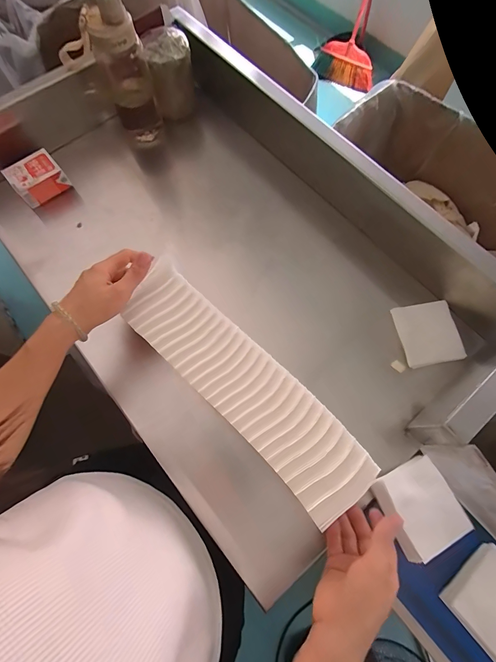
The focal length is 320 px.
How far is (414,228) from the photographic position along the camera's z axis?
0.516 metres

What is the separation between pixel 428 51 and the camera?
145.3 centimetres

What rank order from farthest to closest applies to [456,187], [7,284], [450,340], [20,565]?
[7,284]
[456,187]
[450,340]
[20,565]

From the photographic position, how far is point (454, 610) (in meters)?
0.370

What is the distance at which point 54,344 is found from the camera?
0.389 metres

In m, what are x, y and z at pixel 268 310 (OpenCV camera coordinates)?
(0.038, -0.037, 0.564)

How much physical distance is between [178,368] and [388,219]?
1.434 feet

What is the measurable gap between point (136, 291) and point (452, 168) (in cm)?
91.0

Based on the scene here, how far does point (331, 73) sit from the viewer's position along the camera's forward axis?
6.159 ft

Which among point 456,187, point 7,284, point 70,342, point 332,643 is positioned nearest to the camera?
point 332,643

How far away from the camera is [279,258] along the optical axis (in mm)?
605

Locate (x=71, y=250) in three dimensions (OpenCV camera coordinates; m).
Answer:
(-0.306, -0.140, 0.573)

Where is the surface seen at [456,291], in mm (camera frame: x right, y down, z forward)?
(328, -61, 497)

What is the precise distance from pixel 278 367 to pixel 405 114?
0.836m

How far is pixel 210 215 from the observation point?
1.943ft

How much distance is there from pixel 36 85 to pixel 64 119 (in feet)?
0.302

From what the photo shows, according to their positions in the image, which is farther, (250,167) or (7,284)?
(7,284)

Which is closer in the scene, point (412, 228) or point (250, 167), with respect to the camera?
point (412, 228)

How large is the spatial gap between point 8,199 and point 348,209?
66.0 cm

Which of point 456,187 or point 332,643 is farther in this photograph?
point 456,187

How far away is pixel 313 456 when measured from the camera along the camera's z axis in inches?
14.50

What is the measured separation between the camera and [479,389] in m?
0.381

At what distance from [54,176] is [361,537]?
2.464ft
